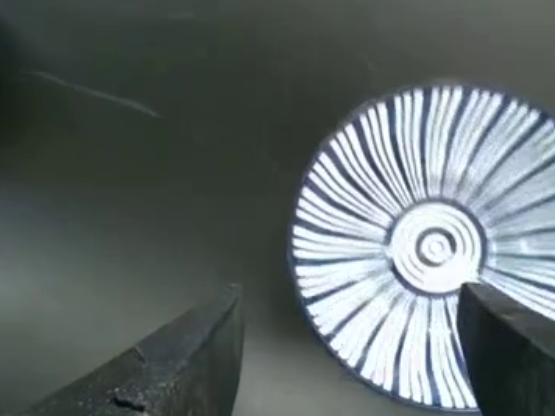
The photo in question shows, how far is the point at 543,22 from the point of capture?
0.246 meters

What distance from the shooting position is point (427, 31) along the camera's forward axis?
25.4cm

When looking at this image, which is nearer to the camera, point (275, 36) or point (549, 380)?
point (549, 380)

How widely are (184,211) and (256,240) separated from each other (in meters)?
0.039

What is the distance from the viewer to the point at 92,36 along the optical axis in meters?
0.280

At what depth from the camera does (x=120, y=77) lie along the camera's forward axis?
274mm

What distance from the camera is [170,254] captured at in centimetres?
25.3

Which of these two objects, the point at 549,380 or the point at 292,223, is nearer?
the point at 549,380

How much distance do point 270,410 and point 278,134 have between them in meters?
0.133

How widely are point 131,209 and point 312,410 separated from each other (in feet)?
0.432

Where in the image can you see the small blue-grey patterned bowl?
(459, 251)

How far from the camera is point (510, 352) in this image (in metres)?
0.081

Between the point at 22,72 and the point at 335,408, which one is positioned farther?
the point at 22,72

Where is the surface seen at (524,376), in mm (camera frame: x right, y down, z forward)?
(39, 27, 77)

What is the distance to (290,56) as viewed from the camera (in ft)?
0.860

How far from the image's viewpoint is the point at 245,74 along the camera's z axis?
264 millimetres

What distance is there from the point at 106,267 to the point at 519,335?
0.218 meters

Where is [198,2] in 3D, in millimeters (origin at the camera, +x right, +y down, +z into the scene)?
(-41, -108, 274)
